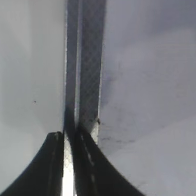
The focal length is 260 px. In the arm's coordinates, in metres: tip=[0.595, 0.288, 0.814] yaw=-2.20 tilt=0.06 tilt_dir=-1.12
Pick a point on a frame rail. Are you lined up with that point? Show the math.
Frame rail: pixel (88, 46)
Spot straight below the gripper: (68, 136)
Error right in the picture ≈ 0.009 m
Error up in the picture ≈ 0.051 m
Picture right, in the arm's axes = (cos(yaw), sin(yaw)) = (cos(-2.20), sin(-2.20)) = (-0.589, -0.808)
Picture up, in the arm's axes = (-sin(yaw), cos(yaw)) = (0.808, -0.589)
Move = error right × picture right + error up × picture up = 0.009 × (-0.589, -0.808) + 0.051 × (0.808, -0.589) = (0.036, -0.037) m
Target = tip + move = (0.595, 0.288) + (0.036, -0.037) = (0.631, 0.251) m
Length of the move = √(0.036² + (-0.037)²) = 0.052 m
Lined up (within 0.02 m)? 0.052 ≥ 0.02, so no
